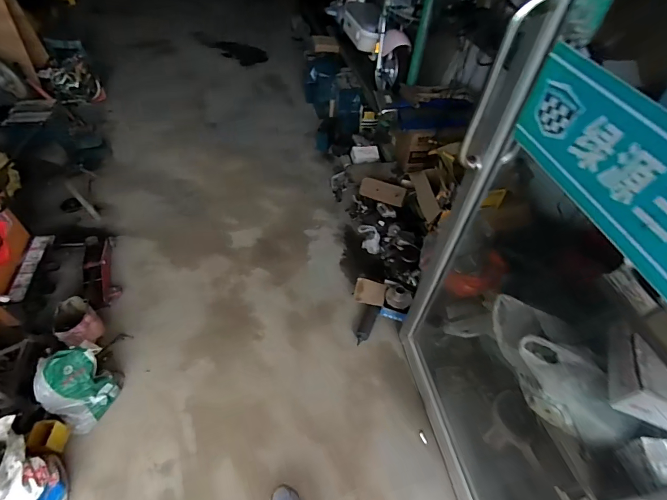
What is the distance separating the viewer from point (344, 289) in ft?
5.317

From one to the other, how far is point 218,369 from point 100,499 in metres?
0.498

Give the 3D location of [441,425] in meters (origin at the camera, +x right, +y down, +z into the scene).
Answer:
(0.353, 0.575, 1.200)

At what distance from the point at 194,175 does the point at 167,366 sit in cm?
99.9

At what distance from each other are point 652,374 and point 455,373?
0.637 meters

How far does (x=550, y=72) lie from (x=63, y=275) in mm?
1808

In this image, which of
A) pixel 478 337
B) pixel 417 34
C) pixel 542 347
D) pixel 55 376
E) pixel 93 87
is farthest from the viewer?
pixel 93 87

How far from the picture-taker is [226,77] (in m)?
2.124

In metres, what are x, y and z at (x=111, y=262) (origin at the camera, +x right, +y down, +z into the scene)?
(-0.996, 0.057, 1.641)

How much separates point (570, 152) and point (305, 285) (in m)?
1.192

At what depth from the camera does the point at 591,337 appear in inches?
41.73

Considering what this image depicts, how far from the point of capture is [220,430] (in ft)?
4.182

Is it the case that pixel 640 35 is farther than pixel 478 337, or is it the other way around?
pixel 478 337

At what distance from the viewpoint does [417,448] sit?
1.253 m

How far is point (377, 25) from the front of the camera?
5.901 feet

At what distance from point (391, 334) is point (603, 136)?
1.079 meters

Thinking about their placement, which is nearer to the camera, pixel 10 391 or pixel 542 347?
pixel 542 347

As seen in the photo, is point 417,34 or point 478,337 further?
point 417,34

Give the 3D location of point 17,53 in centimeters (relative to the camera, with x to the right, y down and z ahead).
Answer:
(-173.3, -107.8, 201.2)

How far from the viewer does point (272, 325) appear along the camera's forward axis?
4.990 feet

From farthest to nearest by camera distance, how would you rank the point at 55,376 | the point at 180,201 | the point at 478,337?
the point at 180,201 → the point at 478,337 → the point at 55,376

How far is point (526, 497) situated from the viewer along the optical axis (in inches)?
37.41

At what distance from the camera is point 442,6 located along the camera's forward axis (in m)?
1.440
